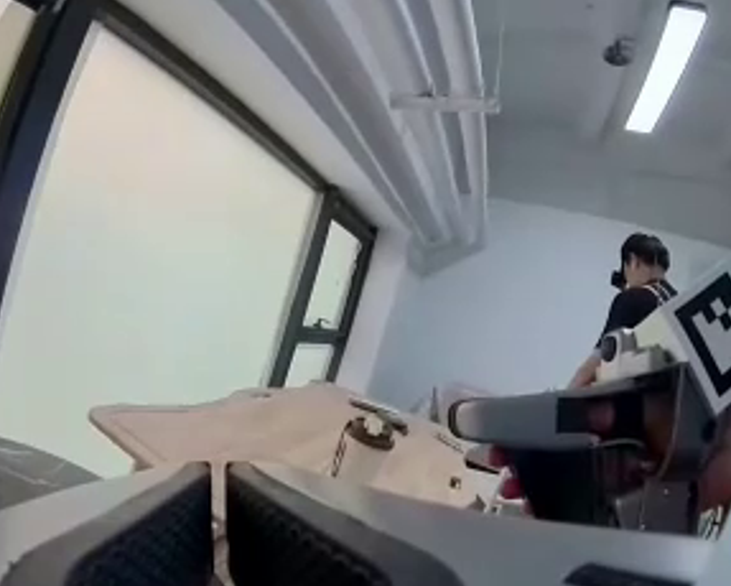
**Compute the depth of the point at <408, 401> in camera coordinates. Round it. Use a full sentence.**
The range from the camera to the point at <408, 401> is 359 cm.

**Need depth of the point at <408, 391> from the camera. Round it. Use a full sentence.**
Looking through the camera, the point at <408, 391> is about 361 cm away.

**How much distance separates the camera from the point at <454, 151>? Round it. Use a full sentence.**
The estimated depth of the point at <454, 151> from the camera is 204 cm.

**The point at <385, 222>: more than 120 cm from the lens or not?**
yes

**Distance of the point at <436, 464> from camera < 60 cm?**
no

